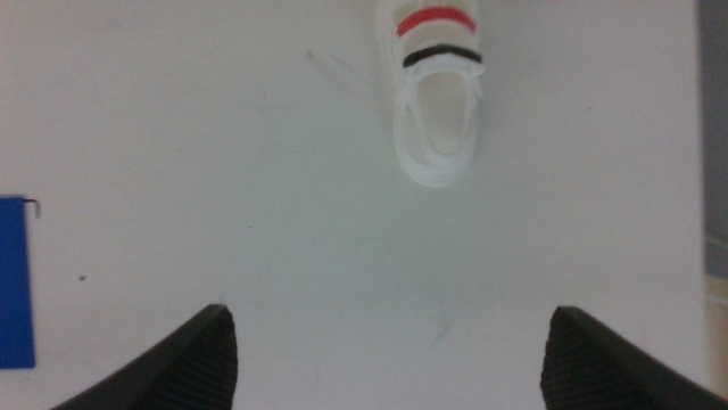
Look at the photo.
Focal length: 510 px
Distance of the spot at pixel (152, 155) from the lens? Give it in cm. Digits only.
30.1
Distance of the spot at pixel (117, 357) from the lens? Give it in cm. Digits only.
30.3
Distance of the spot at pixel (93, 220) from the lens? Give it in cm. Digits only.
30.2
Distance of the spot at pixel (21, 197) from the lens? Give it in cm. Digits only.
30.2
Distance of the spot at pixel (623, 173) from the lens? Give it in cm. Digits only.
30.0
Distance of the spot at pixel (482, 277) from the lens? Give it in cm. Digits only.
30.2
